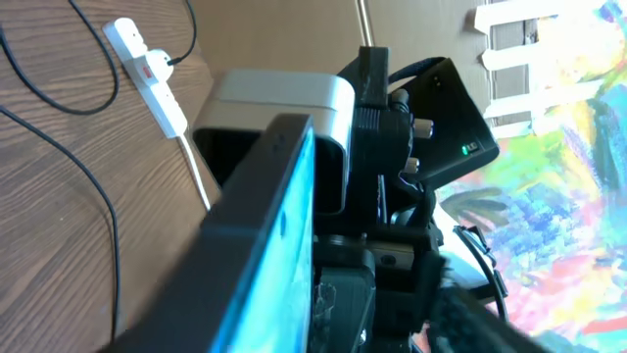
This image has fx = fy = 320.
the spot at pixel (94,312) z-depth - 0.366 meters
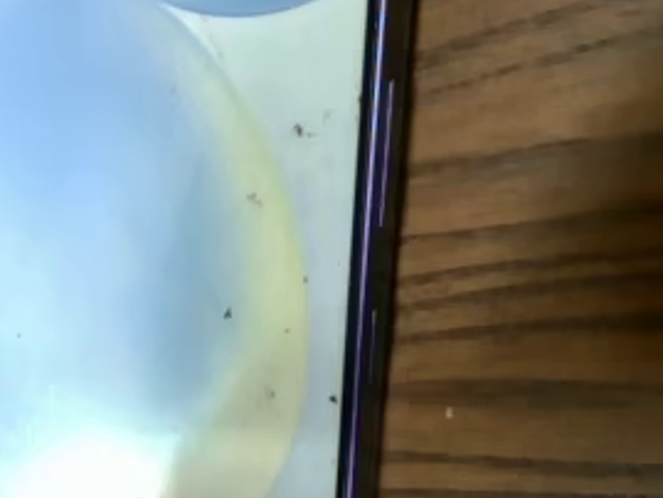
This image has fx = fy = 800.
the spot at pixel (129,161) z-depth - 0.123 meters
